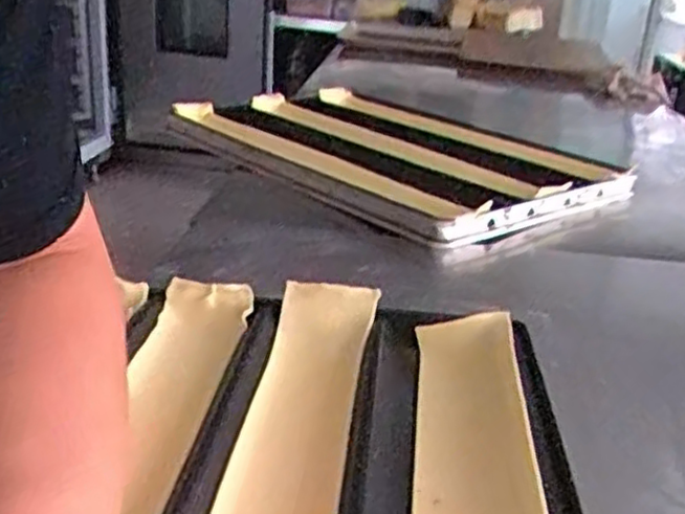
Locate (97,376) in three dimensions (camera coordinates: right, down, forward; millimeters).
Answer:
(-105, 51, 331)

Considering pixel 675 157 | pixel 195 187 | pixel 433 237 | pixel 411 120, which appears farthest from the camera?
pixel 675 157

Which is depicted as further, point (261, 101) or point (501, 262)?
point (261, 101)

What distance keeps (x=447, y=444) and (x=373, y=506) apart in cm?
8.7

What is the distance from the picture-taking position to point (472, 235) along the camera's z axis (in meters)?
0.856

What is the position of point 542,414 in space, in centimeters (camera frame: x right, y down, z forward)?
(12.3, 9.7, 48.0)

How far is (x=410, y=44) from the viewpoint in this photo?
9.400ft

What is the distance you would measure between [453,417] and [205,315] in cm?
21.3

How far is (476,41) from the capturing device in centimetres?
272.7

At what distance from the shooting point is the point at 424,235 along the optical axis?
0.837 m

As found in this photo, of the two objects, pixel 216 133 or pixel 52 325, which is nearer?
pixel 52 325

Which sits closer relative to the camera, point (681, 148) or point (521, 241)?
point (521, 241)

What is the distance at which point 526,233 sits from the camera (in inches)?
34.27

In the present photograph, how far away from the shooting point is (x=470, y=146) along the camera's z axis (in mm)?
1140

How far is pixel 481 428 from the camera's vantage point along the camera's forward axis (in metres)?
0.469

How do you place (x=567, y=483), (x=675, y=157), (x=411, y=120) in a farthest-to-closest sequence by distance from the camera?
(x=675, y=157) → (x=411, y=120) → (x=567, y=483)

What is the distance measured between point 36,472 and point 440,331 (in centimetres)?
36.6

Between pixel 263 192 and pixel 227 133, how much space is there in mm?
152

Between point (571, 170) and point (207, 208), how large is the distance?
491 mm

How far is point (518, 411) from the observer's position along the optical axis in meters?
0.477

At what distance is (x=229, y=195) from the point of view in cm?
108.0

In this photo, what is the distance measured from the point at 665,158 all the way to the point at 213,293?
216.0 centimetres

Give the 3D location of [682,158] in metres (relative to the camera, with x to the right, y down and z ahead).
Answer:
(0.996, -0.288, 2.288)
